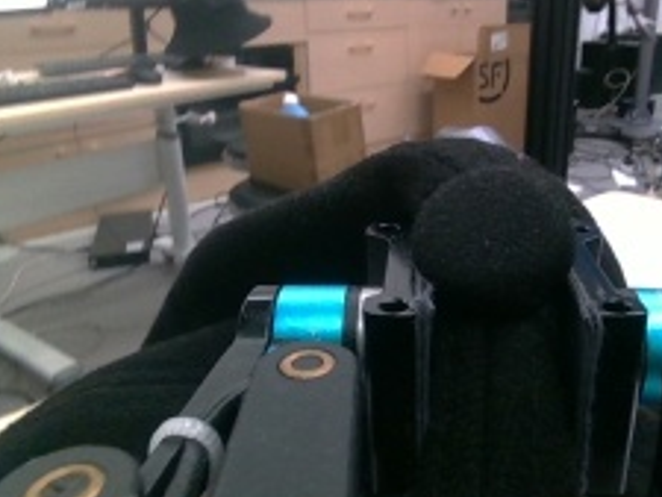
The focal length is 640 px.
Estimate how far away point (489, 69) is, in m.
2.99
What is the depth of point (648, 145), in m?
3.39
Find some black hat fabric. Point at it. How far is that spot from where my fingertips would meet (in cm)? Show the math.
Where the fingertips would meet: pixel (469, 277), depth ≈ 11.4 cm
Black hat fabric: pixel (219, 22), depth ≈ 148.4 cm
Forward = object depth - fingertip depth = 148.4 - 11.4 = 137.0 cm
Right of the fingertips ≈ -46.6 cm
Down from the fingertips ≈ -50.4 cm
Straight-line distance = √(forward² + right² + down²) = √(137.0² + (-46.6)² + (-50.4)²) = 153.2 cm
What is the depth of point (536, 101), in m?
1.53
